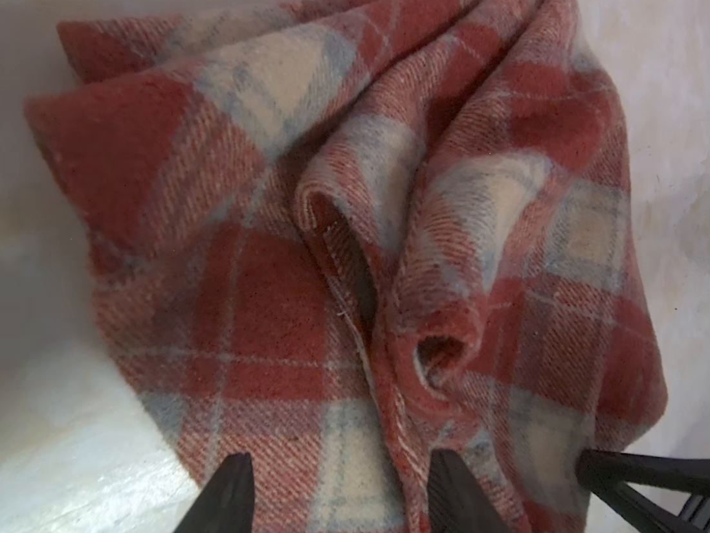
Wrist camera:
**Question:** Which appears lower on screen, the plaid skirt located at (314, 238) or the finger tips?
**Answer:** The finger tips.

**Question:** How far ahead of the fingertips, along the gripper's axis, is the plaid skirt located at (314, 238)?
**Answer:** 2.5 in.

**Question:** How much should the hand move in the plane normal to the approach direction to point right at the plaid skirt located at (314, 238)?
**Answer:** 0.3 in to the left; 1.0 in up.

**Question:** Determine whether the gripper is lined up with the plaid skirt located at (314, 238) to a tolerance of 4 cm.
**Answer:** Yes

